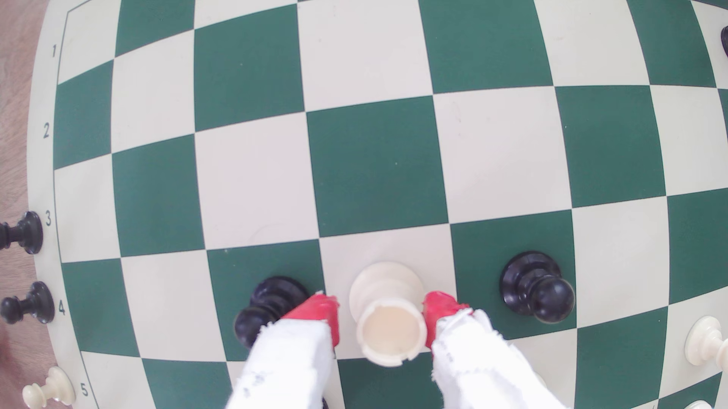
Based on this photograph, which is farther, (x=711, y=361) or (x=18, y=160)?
(x=18, y=160)

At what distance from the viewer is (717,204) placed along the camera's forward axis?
0.12m

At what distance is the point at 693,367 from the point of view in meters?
0.13

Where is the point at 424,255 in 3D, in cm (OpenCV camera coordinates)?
(1.2, 1.2, 13.4)

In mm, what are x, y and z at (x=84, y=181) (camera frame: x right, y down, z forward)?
(-113, -12, 143)

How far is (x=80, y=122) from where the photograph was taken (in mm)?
142

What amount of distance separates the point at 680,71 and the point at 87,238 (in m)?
0.23

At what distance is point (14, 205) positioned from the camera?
0.15 m

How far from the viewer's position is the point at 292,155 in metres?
0.14

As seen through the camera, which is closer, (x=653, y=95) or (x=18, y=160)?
(x=653, y=95)

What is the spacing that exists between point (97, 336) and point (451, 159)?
0.481ft

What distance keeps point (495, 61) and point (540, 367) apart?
3.75 inches

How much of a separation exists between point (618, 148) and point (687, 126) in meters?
0.03

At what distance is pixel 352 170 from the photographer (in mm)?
135

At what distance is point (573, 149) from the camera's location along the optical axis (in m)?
0.13

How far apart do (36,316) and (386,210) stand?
0.15 metres

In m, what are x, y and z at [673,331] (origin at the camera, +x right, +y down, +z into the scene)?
(0.102, 0.041, 0.128)

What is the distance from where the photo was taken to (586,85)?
128 millimetres

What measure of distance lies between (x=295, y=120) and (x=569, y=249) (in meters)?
0.09

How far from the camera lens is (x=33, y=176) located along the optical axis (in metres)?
0.14
